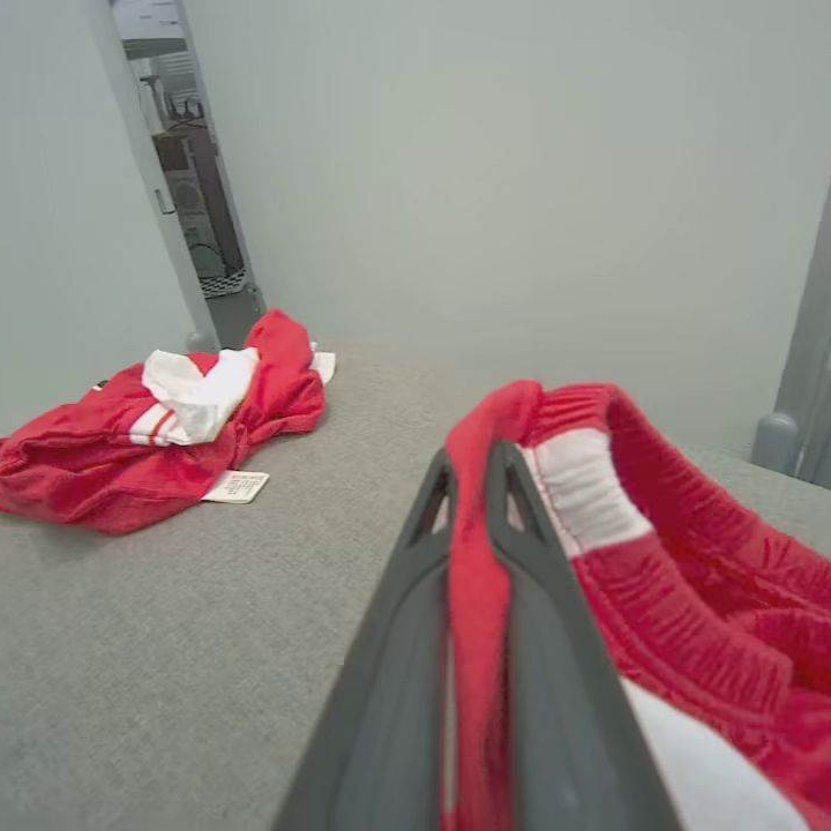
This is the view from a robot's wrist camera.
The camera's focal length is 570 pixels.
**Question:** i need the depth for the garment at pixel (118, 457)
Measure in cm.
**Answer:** 33.8 cm

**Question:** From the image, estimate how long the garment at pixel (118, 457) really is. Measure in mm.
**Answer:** 207 mm

